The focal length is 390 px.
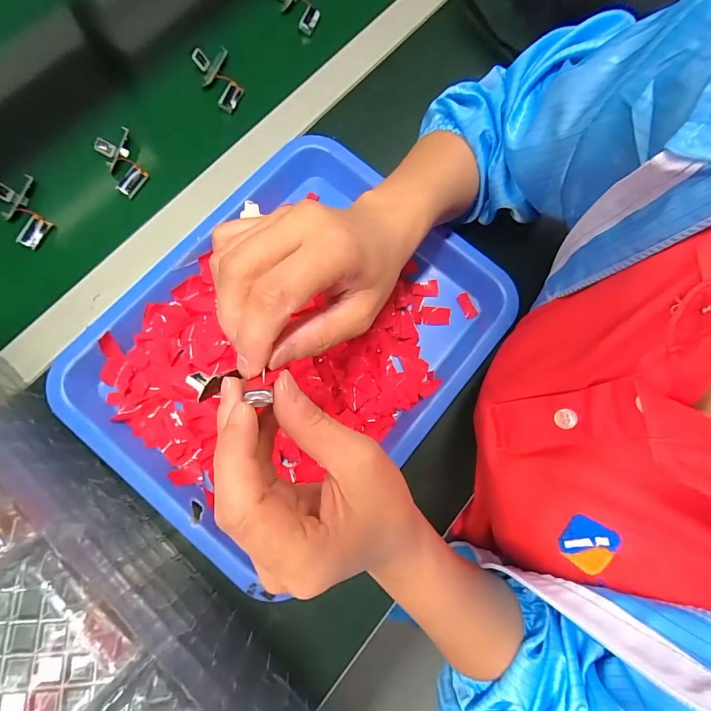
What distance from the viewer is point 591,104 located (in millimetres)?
231

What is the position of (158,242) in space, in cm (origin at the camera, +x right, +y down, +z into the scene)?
(-19.3, -11.1, 37.9)

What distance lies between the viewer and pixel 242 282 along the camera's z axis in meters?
0.166

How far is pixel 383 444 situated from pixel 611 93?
27.0cm

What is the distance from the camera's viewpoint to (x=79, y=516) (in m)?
0.247

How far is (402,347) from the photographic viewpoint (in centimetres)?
34.6

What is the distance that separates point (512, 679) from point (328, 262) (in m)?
0.250

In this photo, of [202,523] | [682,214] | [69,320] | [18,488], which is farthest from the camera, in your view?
[69,320]

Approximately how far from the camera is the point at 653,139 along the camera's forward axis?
0.192 meters

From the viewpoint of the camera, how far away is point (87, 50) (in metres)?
0.959

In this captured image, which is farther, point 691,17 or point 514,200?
point 514,200

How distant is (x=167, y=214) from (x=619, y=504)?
0.420 m

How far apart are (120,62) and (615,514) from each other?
54.82 inches

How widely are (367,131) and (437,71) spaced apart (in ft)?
0.345

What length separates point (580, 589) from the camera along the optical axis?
0.581 ft

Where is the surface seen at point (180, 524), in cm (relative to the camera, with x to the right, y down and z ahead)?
(-12.8, 12.4, 28.3)

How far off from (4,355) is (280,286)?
32.9cm

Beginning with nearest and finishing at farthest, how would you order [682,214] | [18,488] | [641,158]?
[682,214] < [641,158] < [18,488]

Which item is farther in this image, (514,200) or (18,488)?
(514,200)

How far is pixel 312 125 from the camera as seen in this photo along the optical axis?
1.335 ft

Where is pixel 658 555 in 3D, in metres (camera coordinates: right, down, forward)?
(0.128, 0.084, 0.163)

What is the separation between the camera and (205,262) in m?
0.340

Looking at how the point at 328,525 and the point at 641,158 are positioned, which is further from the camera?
the point at 641,158
